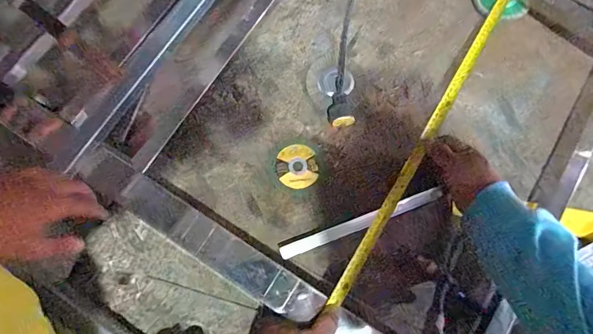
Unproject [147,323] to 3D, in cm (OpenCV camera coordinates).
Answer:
(-20.1, 21.2, 51.4)

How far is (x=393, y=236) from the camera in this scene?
0.554 metres

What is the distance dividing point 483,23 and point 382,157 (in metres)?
0.276

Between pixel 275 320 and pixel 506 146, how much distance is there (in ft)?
1.438

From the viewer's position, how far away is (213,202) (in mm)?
557

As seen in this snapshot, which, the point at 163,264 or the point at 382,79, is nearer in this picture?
the point at 163,264

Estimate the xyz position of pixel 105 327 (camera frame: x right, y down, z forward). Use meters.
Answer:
(-0.245, 0.207, 0.489)

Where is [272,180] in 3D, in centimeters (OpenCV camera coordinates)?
(-3.7, 2.1, 57.0)

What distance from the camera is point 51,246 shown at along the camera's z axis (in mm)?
427

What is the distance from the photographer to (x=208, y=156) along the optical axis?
576mm

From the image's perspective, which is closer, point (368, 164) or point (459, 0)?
point (368, 164)

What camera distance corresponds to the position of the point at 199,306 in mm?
523

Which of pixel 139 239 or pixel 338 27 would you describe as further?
pixel 338 27

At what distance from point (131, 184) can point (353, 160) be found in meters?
0.327

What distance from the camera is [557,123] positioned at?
0.599 m

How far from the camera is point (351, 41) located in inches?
24.69

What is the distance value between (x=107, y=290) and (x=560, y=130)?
28.14 inches

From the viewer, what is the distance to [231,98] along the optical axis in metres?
0.596

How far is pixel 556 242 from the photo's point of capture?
41.1 cm

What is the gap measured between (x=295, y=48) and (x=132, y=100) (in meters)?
0.264

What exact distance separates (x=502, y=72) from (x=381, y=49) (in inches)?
7.87
